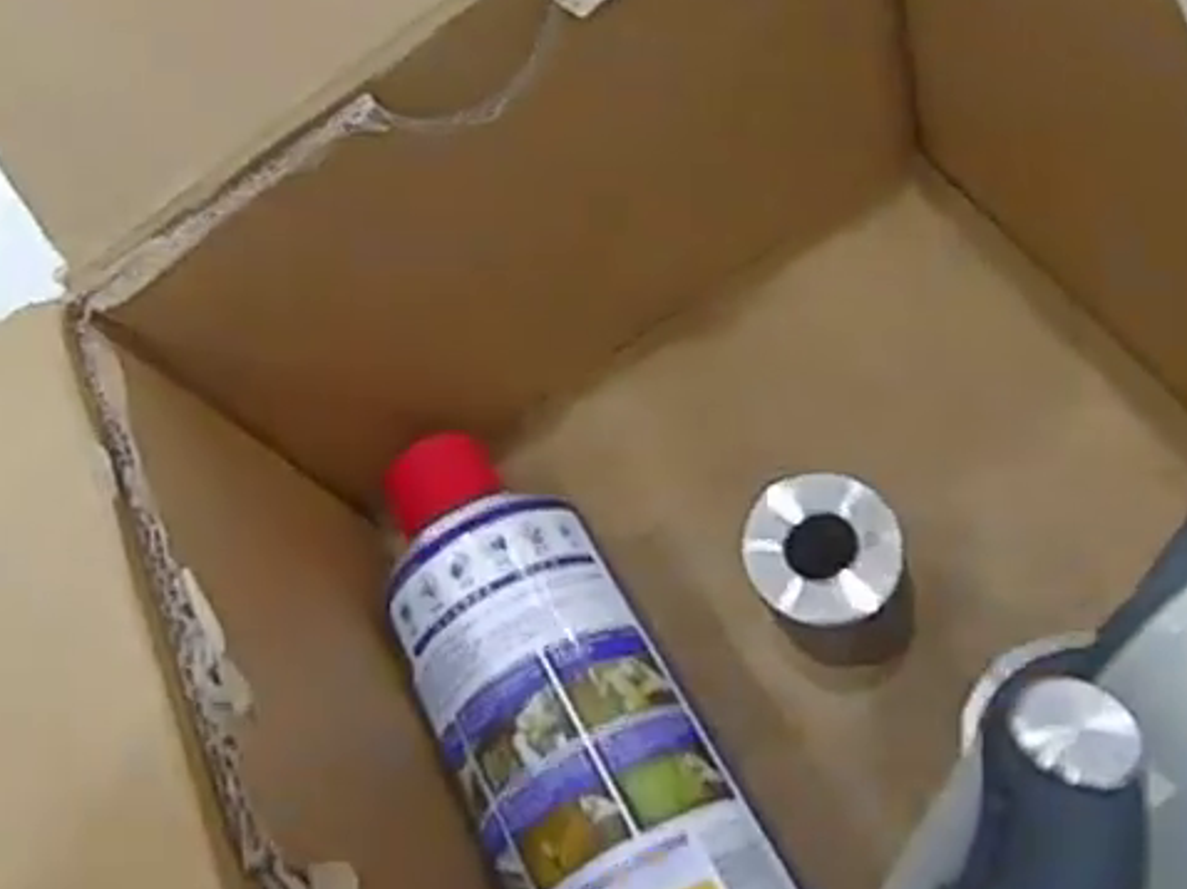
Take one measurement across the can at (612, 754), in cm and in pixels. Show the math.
Physical size ~ 5.9 cm
Edges: (473, 819), (696, 715)
Size in pixels = sqrt((696 - 473)**2 + (819 - 715)**2) = 246 px
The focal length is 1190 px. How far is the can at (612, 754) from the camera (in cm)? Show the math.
Distance from the camera = focal length * physical size / size in pixels = 1190 * 5.9 / 246 = 28.5 cm
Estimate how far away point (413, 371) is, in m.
0.350
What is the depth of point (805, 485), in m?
0.298
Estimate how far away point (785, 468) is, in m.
0.354
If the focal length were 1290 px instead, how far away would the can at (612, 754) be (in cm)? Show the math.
Distance from the camera = focal length * physical size / size in pixels = 1290 * 5.9 / 246 = 30.9 cm
